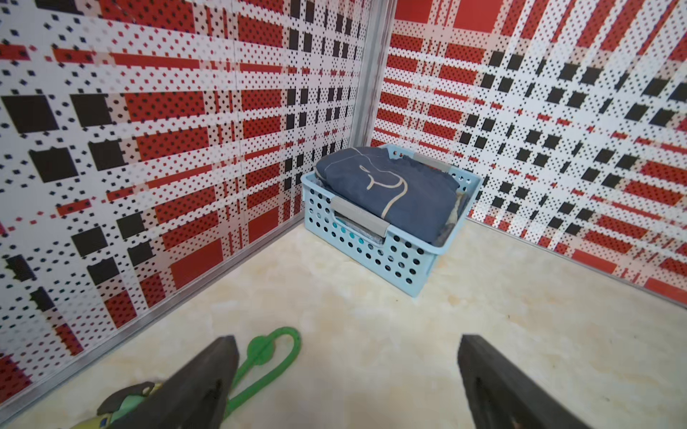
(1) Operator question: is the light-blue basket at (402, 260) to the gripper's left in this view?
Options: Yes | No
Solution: No
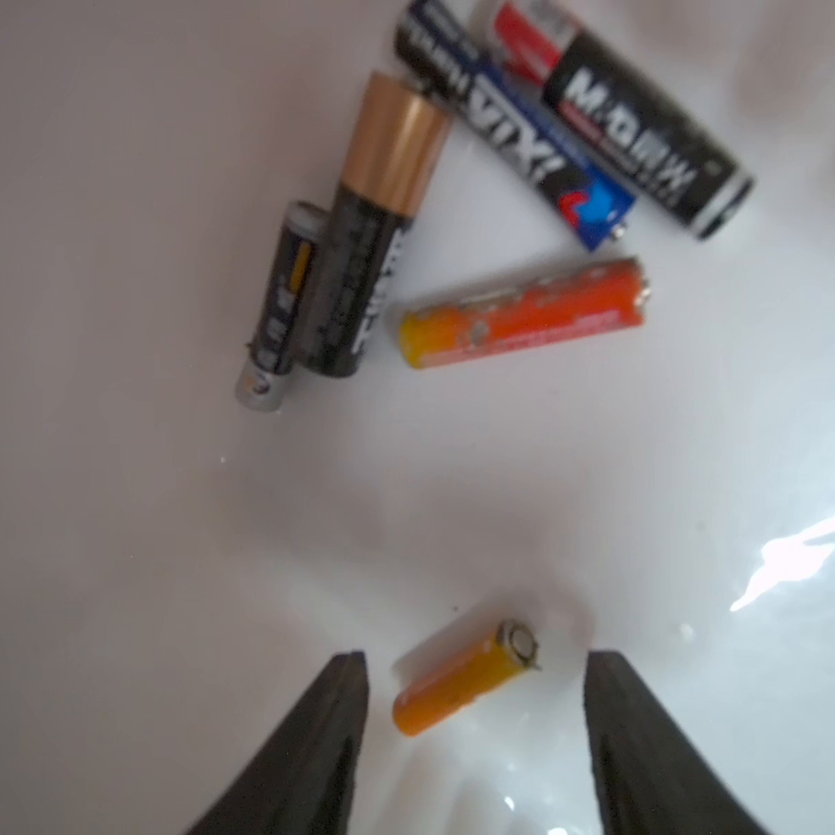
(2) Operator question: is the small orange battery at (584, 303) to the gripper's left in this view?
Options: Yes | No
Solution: No
